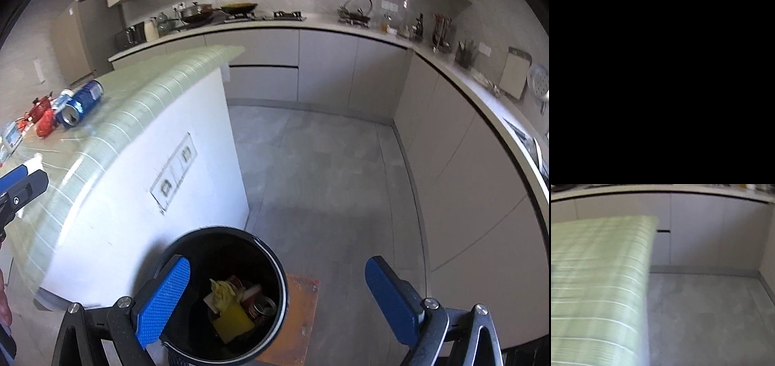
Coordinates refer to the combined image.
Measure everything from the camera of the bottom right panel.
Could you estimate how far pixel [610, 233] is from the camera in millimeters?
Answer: The scene depth at pixel [610, 233] is 488 millimetres.
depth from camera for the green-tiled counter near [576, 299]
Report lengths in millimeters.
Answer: Seen from the camera, the green-tiled counter near [576, 299] lies at a depth of 275 millimetres.
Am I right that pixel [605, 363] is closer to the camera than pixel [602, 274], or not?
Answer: yes
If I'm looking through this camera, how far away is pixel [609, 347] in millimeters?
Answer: Looking through the camera, pixel [609, 347] is about 209 millimetres away.
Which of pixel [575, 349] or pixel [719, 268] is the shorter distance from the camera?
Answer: Looking at pixel [575, 349] and pixel [719, 268], what sits nearer the lens is pixel [575, 349].
